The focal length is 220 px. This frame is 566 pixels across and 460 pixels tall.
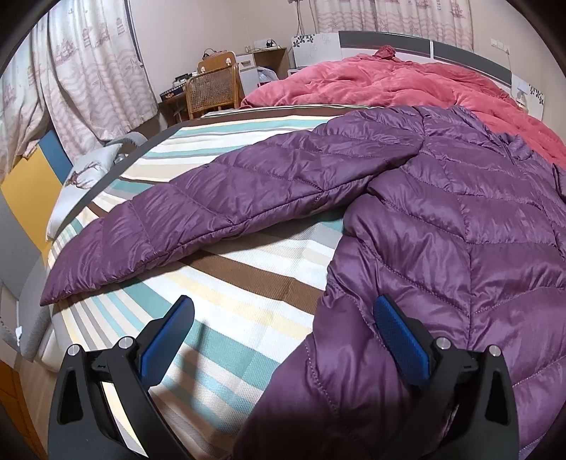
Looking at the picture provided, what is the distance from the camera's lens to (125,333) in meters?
0.12

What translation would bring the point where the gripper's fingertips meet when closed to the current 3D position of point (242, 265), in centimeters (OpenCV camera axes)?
(-2.6, -1.5, 1.7)

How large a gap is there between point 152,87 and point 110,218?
178.6 centimetres

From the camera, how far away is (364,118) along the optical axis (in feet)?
0.72

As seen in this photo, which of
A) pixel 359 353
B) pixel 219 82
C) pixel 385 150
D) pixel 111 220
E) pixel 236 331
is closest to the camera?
pixel 359 353

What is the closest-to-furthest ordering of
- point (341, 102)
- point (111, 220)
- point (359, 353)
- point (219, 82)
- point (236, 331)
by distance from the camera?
point (359, 353), point (236, 331), point (111, 220), point (341, 102), point (219, 82)

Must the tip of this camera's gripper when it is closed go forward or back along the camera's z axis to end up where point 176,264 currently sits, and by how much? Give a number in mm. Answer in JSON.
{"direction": "forward", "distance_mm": 30}

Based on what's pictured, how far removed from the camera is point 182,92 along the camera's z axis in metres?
1.22

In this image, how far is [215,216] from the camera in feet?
0.52

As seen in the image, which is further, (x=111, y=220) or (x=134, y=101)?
(x=134, y=101)

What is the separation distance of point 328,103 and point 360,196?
0.45m

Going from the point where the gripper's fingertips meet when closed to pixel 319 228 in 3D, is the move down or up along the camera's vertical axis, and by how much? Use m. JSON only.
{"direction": "up", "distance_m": 0.041}

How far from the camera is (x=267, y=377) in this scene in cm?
9.6

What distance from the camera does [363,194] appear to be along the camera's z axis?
0.474 ft

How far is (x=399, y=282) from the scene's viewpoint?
9.2cm

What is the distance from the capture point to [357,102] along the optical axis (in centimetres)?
42.6

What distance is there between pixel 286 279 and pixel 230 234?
0.05 m

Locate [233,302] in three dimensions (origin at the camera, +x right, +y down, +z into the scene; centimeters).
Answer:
(-3.0, 4.1, 13.1)

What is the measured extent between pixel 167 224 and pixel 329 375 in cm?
16.5

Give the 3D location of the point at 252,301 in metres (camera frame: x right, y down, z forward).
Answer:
(-0.018, 0.039, 0.128)

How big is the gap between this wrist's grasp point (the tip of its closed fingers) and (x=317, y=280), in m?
0.02

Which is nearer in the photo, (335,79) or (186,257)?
(186,257)

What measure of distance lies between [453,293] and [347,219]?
0.08m

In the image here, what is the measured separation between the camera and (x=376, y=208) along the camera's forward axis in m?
0.13

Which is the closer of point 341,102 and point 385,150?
point 385,150

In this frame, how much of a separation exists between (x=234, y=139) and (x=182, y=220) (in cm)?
20.4

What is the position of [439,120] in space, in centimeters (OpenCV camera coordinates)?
(20.9, -15.3, 19.8)
